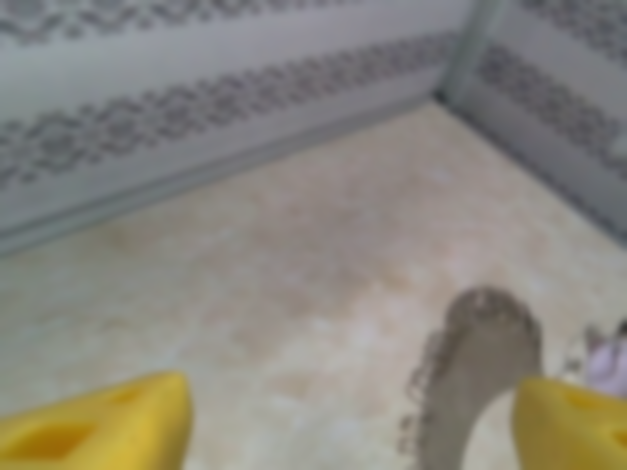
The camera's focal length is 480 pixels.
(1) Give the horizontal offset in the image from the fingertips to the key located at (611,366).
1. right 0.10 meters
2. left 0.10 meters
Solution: 1
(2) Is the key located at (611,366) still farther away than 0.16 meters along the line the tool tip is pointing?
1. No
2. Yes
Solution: 1
